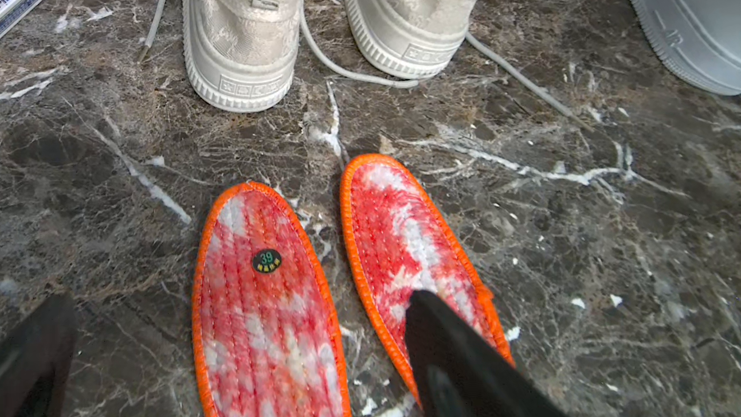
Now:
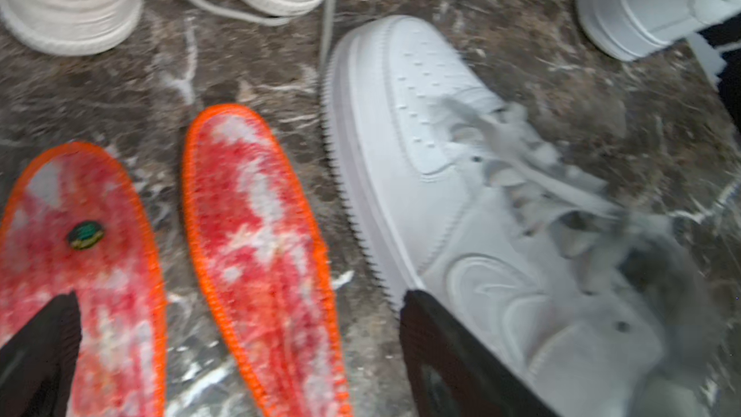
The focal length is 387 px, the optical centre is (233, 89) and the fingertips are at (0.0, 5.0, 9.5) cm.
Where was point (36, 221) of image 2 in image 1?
[227, 245]
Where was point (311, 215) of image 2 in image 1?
[468, 262]
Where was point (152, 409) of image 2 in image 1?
out of view
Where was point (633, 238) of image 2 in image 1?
out of view
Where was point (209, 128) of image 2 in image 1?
[360, 175]
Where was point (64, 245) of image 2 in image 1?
[251, 268]
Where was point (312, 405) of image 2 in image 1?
out of view
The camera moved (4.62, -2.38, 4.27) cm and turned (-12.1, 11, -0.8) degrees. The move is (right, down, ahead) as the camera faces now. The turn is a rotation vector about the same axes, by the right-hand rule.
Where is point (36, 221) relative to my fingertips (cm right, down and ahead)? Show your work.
In image 1: (227, 245)
Lens distortion: small
With the camera's turn undone = (227, 245) rotated by (12.1, -11, 0.8) degrees = (152, 158)
Parallax in x = 152 - 36 = 116 px
Pixels from centre = 152 - 233 = -81 px
Depth = (focal length * move right - pixels from centre * move ahead) / parallax = (387 * 4.62 - (-81) * 4.27) / 116 = (1787.94 - (-345.87)) / 116 = 2133.81 / 116 = 18.4 cm
Right of the camera ≈ -9.4 cm
Down from the camera ≈ 5.9 cm
Offset = (right, down, depth) - fingertips = (-9.4, 5.9, 18.4) - (0.0, 5.0, 9.5) = (-9.4, 0.9, 8.9) cm
Is that point where the fingertips would close? no
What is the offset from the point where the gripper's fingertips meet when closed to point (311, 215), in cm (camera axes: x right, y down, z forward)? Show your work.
In image 1: (468, 262)
Lens distortion: small
With the camera's turn undone = (468, 262) rotated by (12.1, -11, 0.8) degrees = (363, 163)
Parallax in x = 363 - 311 = 52 px
Pixels from centre = 363 - 233 = 130 px
Depth = (focal length * move right - pixels from centre * move ahead) / parallax = (387 * 4.62 - 130 * 4.27) / 52 = (1787.94 - 555.1) / 52 = 1232.84 / 52 = 23.7 cm
Right of the camera ≈ 4.8 cm
Down from the camera ≈ 7.2 cm
Offset = (right, down, depth) - fingertips = (4.8, 7.2, 23.7) - (0.0, 5.0, 9.5) = (4.8, 2.2, 14.2) cm
Is that point where the fingertips would close? no
